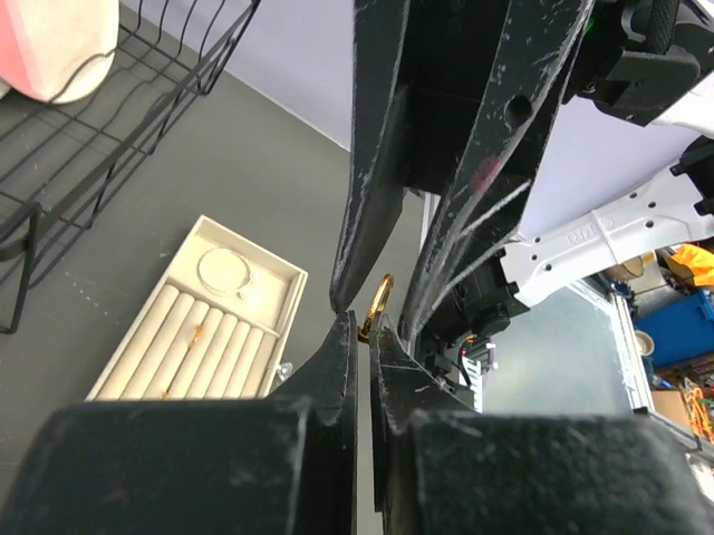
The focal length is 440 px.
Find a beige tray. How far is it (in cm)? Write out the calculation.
Position in the image: (196, 342)
Endpoints: (145, 304), (271, 382)
Size in the image = sqrt((271 - 145)^2 + (382 - 304)^2) = 148 px
True size ≈ 13.6 cm
Depth = focal length * true size / size in the image = 440 * 13.6 / 148 = 40.4 cm
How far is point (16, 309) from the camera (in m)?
0.302
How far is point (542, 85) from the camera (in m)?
0.123
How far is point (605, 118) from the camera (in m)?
0.679
